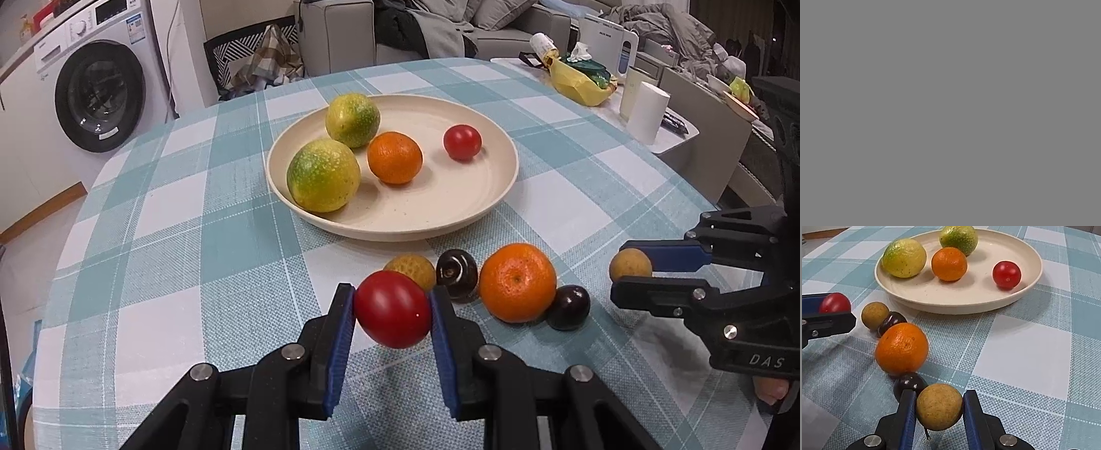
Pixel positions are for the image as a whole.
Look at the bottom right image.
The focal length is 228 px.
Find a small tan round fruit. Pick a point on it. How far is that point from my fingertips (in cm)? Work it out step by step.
Where the fingertips would meet: at (940, 406), depth ≈ 12.9 cm
Small tan round fruit: at (939, 410), depth ≈ 10.6 cm
Forward = object depth - fingertip depth = 10.6 - 12.9 = -2.3 cm
Right of the fingertips ≈ -0.1 cm
Down from the fingertips ≈ -0.4 cm
Total distance = √(forward² + right² + down²) = √((-2.3)² + (-0.1)² + (-0.4)²) = 2.3 cm
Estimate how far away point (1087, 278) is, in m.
0.25
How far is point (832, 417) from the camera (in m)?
0.15
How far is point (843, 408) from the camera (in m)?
0.16
